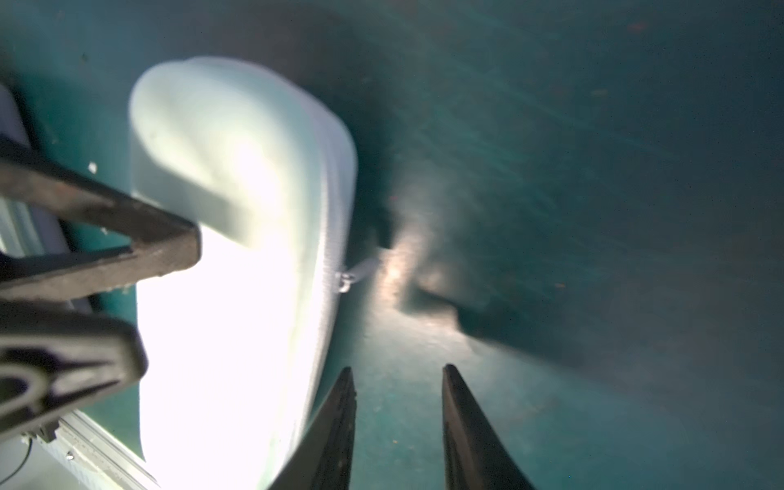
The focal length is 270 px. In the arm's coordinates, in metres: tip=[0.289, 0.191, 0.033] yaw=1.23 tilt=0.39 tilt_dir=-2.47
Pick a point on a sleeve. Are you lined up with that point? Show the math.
Sleeve: at (237, 254)
Where the gripper would land: (412, 343)
Error right in the image ≈ -0.053 m
Error up in the image ≈ 0.042 m
Image right, in the arm's axes = (cos(yaw), sin(yaw)) = (cos(1.23), sin(1.23)) = (0.334, 0.942)
Image up, in the arm's axes = (-sin(yaw), cos(yaw)) = (-0.942, 0.334)
Move = error right * image right + error up * image up = -0.053 * (0.334, 0.942) + 0.042 * (-0.942, 0.334) = (-0.057, -0.036) m
Target = tip + move = (0.289, 0.191) + (-0.057, -0.036) = (0.232, 0.155) m
Length of the move = sqrt((-0.057)^2 + (-0.036)^2) = 0.067 m
Lined up (within 0.02 m)? 0.067 >= 0.02, so no
